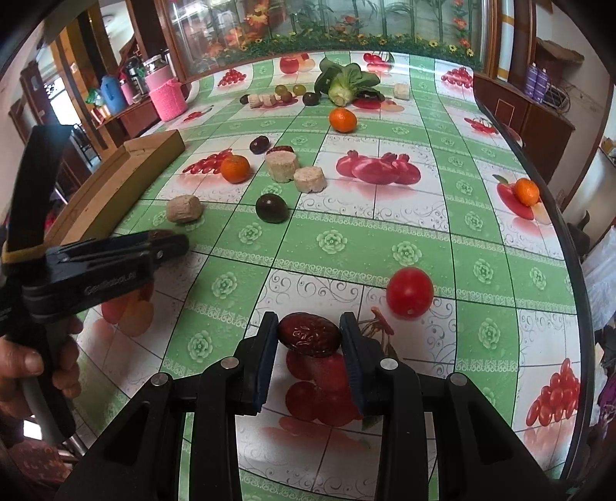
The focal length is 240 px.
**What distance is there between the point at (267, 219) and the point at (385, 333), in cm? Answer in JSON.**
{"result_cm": 12.6}

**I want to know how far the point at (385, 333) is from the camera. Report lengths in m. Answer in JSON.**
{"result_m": 0.134}

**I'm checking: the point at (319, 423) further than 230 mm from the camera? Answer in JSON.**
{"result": false}

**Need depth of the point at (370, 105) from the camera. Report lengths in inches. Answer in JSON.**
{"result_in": 12.9}

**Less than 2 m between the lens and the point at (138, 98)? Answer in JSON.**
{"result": true}

